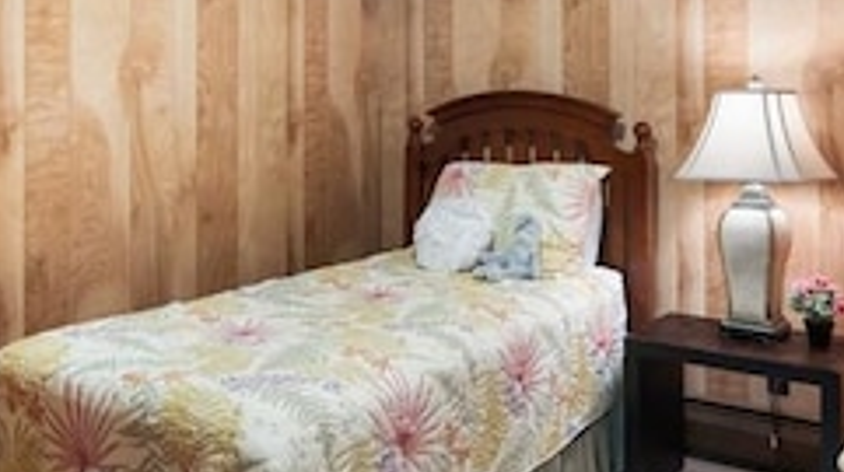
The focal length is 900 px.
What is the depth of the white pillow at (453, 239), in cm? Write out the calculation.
Edge pixels: (413, 233), (492, 233)
Actual size ≈ 28.4 cm
Size in pixels = 492 - 413 = 79 px
Depth = focal length · actual size / size in pixels = 900 · 28.4 / 79 = 323.5 cm
